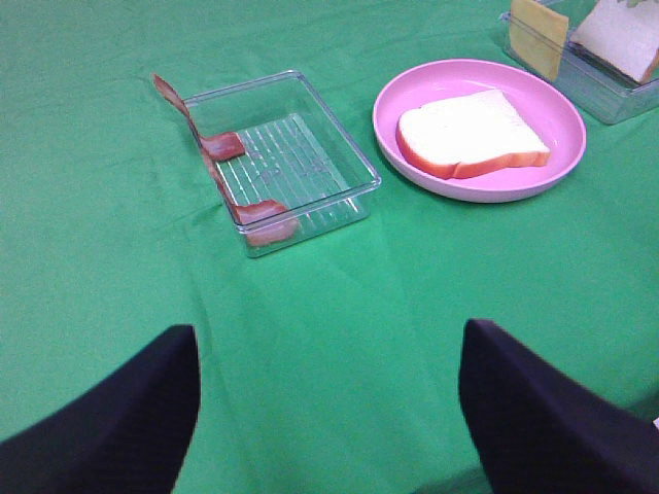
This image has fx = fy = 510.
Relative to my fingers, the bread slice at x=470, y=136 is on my right.
